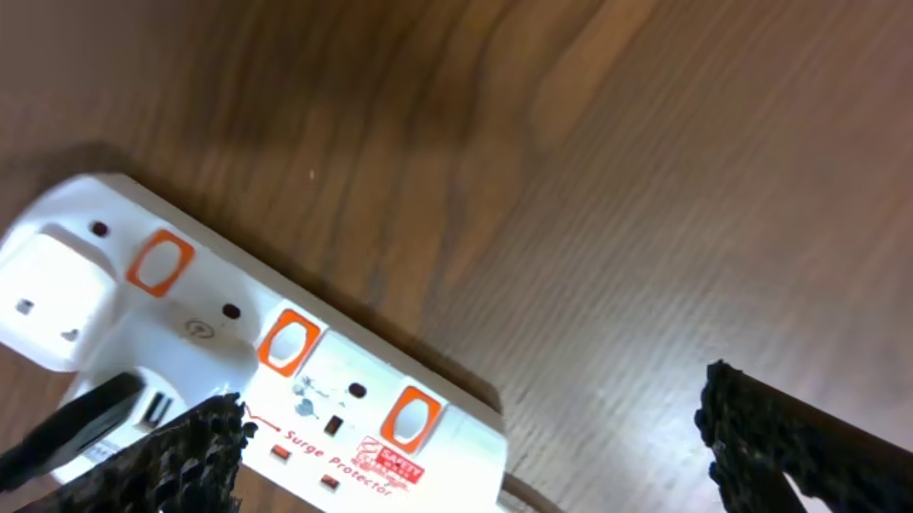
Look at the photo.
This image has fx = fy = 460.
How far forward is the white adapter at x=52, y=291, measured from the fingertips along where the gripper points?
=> For the fingertips to be even with the white adapter at x=52, y=291, the arm must advance 7.1cm.
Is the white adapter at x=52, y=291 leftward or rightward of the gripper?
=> From the hand's current position, the white adapter at x=52, y=291 is to the left.
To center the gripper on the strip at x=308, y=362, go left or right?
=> The strip at x=308, y=362 is positioned to the gripper's left.
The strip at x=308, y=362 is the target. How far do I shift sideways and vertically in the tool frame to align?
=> Aligning the claw with the strip at x=308, y=362 in the tool frame takes 5.4cm to the left and 3.7cm down.
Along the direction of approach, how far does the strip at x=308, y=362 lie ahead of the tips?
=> The strip at x=308, y=362 lies ahead of the gripper tips, along the gripper axis, by 6.8cm.
